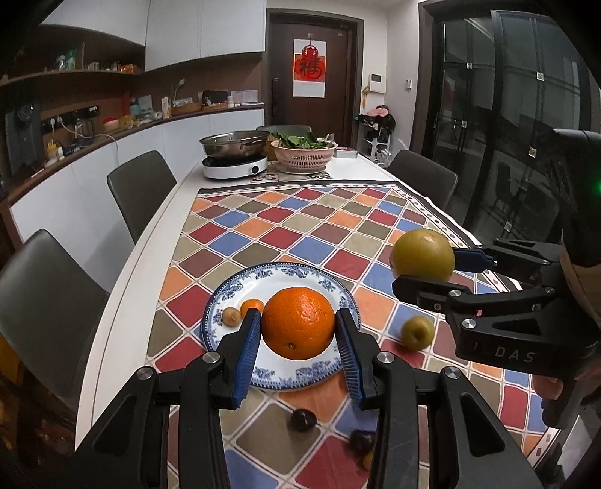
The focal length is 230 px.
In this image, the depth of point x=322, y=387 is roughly 23.7 cm.
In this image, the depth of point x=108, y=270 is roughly 85.6 cm.
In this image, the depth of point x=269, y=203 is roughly 60.8 cm.
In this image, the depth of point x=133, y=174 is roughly 66.9 cm.
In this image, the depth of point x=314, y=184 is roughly 73.2 cm.
